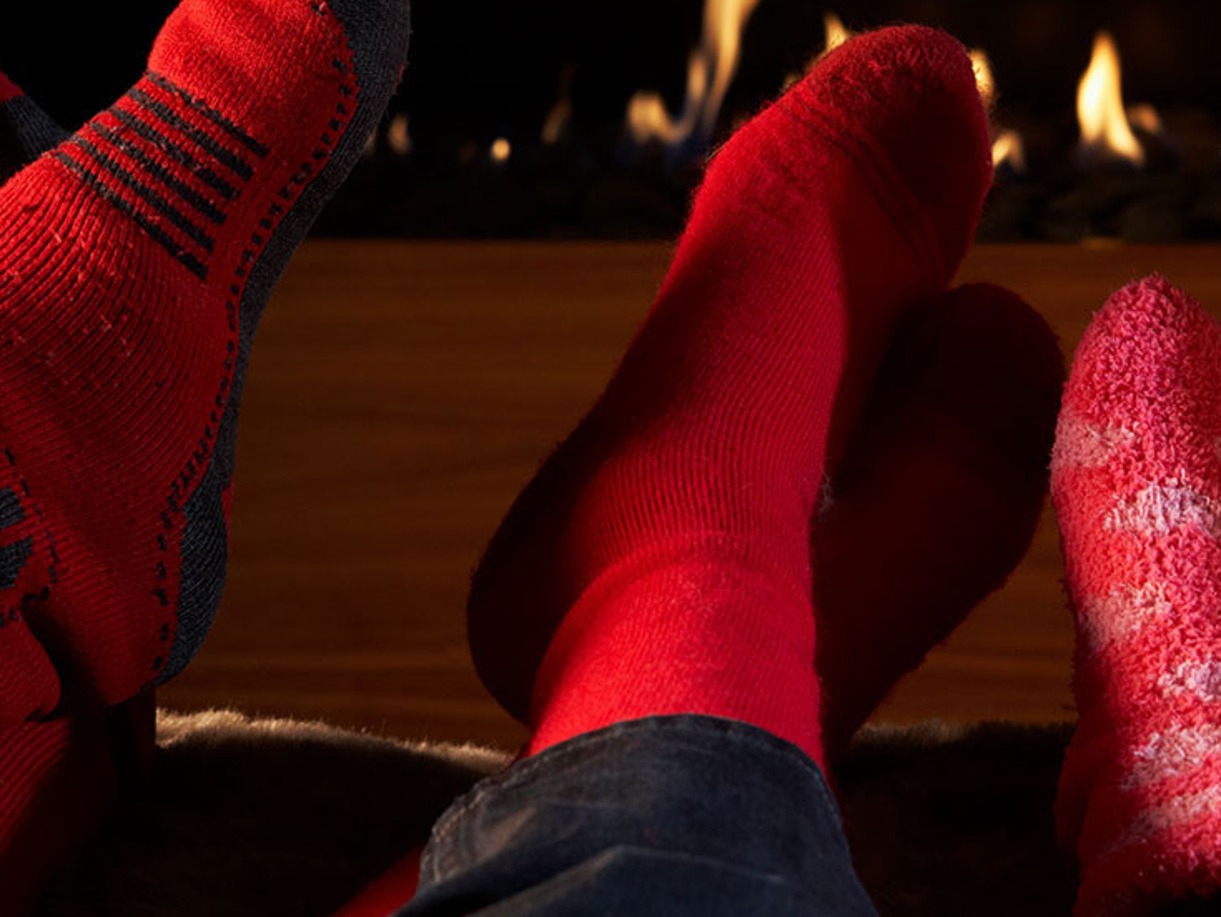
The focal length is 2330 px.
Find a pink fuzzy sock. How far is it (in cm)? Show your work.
Pixel: (1186, 633)
Opposite edges: (1156, 277), (1201, 892)
Apparent span = sqrt((1201 - 1156)^2 + (892 - 277)^2) = 617 px
Real span: about 17.2 cm
Depth = focal length * real span / apparent span = 2330 * 17.2 / 617 = 65.0 cm
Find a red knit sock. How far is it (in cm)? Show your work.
Pixel: (737, 411)
Opposite edges: (543, 748), (932, 32)
Apparent span = sqrt((932 - 543)^2 + (748 - 32)^2) = 815 px
Real span: about 23.7 cm
Depth = focal length * real span / apparent span = 2330 * 23.7 / 815 = 67.8 cm
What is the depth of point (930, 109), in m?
0.821
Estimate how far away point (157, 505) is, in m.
0.632
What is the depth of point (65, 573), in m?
0.590
